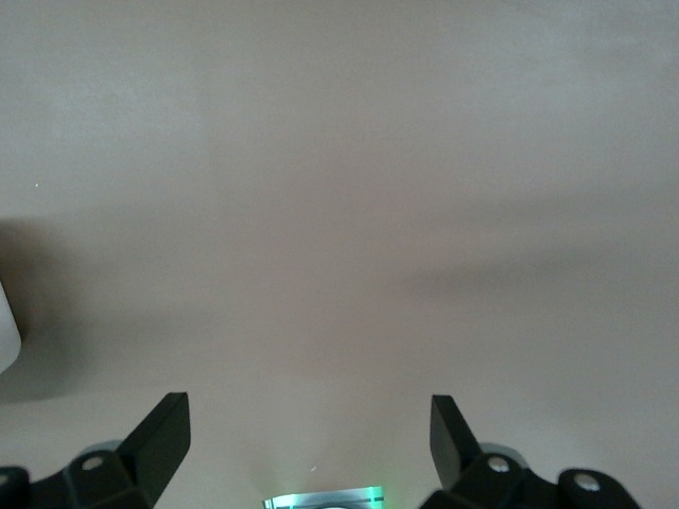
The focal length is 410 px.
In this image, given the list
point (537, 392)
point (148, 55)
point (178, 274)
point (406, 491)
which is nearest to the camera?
point (148, 55)

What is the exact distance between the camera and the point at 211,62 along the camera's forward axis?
1.558 ft

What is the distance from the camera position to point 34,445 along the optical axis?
61.9cm

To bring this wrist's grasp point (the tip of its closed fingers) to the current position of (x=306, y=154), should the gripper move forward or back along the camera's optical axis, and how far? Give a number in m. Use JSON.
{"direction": "forward", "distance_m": 0.345}

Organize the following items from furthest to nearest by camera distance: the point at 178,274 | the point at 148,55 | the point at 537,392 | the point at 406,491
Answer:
the point at 406,491 → the point at 537,392 → the point at 178,274 → the point at 148,55

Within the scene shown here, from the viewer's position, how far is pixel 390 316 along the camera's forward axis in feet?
1.887

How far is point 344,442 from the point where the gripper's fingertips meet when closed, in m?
0.525

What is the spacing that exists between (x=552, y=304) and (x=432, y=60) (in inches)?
14.49

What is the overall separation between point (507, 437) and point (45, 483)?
2.216ft

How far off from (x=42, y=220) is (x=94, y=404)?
27.9 cm

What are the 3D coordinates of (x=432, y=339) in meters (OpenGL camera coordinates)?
(0.129, -0.120, -0.588)

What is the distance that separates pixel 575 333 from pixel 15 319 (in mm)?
790

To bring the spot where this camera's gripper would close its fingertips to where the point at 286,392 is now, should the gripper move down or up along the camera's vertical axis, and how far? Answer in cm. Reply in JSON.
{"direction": "down", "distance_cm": 14.3}

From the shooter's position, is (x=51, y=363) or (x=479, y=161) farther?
(x=51, y=363)

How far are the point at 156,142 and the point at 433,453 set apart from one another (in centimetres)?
48.4

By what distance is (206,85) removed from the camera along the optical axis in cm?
48.2

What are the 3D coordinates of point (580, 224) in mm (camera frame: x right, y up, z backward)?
(319, 43, -545)

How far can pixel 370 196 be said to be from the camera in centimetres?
52.6

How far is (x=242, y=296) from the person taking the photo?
1.836ft

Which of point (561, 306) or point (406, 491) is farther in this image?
point (406, 491)

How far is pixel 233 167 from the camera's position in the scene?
1.673 feet

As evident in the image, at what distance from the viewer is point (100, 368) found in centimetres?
58.5

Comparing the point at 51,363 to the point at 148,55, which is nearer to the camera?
the point at 148,55

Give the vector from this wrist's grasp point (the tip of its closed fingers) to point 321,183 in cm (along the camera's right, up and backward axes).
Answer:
(-1.5, 15.1, -35.6)

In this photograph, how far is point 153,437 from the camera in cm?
12.0

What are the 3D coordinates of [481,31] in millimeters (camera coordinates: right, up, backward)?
(162, 262, -475)

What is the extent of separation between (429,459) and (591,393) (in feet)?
0.886
